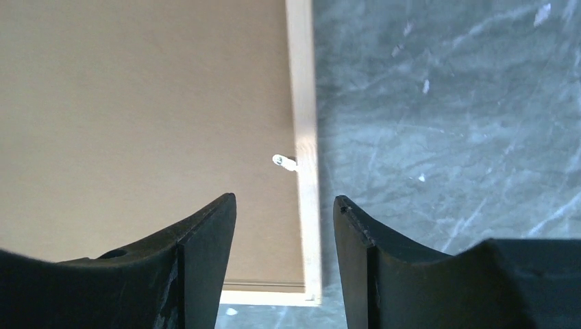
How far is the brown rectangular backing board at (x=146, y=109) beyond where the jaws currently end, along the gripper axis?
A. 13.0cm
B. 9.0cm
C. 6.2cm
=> B. 9.0cm
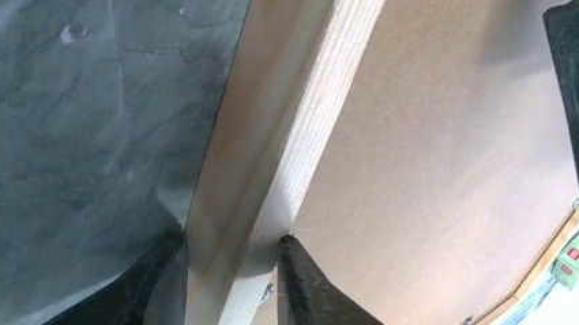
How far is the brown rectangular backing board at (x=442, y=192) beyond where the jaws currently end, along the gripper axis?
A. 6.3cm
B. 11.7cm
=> A. 6.3cm
